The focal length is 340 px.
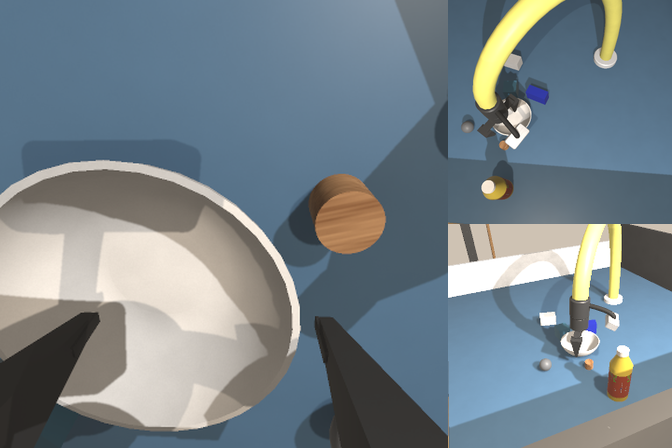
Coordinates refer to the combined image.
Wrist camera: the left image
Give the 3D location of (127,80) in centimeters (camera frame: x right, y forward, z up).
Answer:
(-3.9, 14.0, 5.8)

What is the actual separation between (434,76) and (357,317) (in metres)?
0.119

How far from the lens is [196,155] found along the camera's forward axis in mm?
149

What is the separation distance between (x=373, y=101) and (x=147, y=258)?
0.124 m

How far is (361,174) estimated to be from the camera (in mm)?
144

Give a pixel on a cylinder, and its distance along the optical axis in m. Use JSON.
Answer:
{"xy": [346, 214], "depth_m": 0.128}

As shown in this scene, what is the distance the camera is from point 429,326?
0.173 meters

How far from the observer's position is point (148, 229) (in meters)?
0.163

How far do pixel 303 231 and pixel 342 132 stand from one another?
48 mm

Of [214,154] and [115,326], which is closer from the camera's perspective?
[214,154]

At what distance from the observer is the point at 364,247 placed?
13.3 cm

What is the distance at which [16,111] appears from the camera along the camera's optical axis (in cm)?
15.1

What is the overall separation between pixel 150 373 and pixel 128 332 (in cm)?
2.5

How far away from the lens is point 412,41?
0.397 feet

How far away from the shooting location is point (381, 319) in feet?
0.573

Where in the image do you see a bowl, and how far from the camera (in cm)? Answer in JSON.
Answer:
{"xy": [148, 289], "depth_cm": 17.8}

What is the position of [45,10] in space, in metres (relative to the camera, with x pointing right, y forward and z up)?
(-0.068, 0.133, 0.081)

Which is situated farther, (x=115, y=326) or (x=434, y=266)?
(x=115, y=326)
